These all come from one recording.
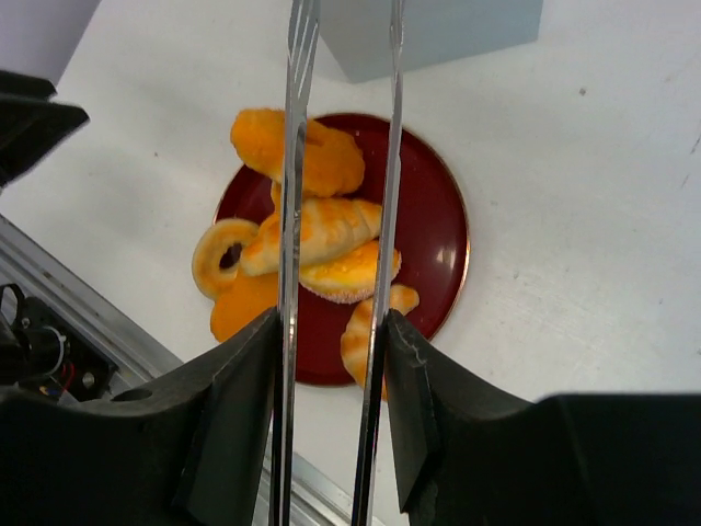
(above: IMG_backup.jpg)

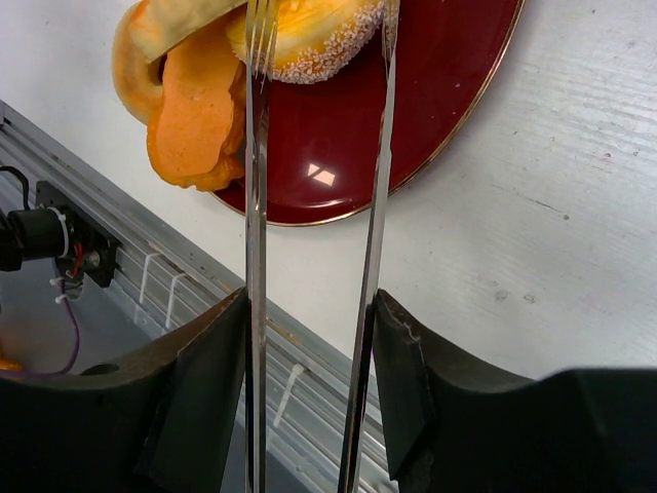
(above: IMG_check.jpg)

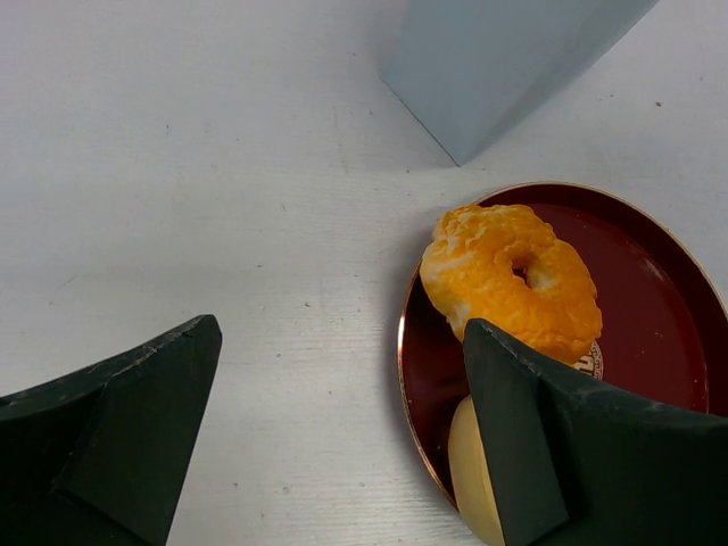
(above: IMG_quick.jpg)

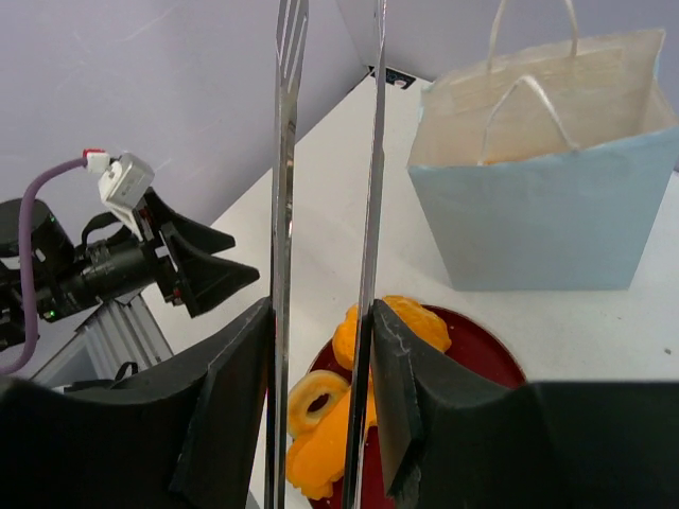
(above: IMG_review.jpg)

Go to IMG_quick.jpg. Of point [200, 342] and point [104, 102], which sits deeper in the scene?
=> point [104, 102]
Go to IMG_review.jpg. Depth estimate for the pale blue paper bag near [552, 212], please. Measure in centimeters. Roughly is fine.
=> 39
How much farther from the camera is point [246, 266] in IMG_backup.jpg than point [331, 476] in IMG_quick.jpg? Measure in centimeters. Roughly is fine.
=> 10
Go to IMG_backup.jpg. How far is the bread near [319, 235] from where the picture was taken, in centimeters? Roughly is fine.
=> 40
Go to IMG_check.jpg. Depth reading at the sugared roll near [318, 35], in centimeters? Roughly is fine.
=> 21
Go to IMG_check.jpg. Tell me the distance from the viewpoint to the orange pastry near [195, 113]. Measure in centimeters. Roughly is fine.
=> 28
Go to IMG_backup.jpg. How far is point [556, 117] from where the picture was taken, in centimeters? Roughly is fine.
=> 43
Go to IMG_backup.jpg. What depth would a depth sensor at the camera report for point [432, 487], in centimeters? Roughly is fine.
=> 6
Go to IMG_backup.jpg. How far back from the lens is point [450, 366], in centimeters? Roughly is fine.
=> 9
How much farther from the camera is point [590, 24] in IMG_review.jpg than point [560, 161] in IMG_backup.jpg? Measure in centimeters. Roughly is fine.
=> 8
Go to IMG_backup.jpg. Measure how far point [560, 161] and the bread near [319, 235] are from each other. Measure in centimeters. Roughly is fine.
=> 25
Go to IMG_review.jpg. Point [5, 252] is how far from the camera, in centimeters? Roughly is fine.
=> 34
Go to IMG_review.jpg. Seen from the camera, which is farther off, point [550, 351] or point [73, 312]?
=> point [550, 351]
